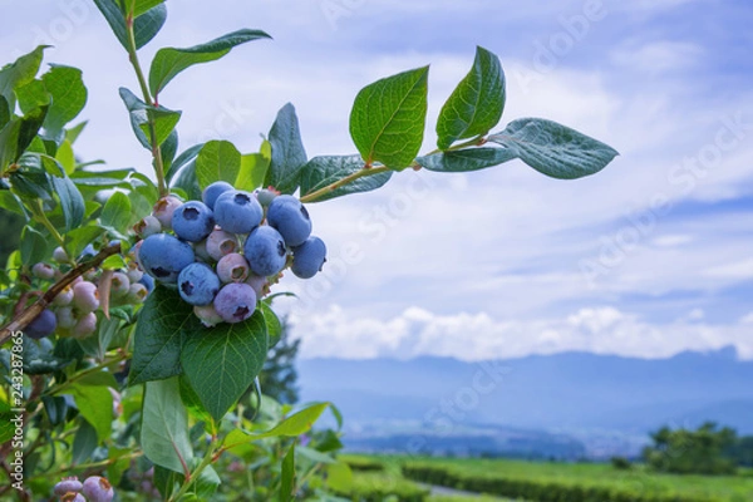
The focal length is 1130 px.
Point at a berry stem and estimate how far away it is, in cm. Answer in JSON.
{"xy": [149, 103], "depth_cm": 35.3}
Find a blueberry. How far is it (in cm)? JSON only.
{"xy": [165, 256], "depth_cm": 31.1}
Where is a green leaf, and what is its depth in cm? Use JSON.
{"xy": [555, 148], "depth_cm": 34.1}
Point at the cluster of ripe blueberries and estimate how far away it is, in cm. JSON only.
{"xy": [227, 247], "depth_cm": 31.2}
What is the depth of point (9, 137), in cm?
36.1
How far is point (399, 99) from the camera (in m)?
0.331
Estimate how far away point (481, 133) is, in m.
0.346
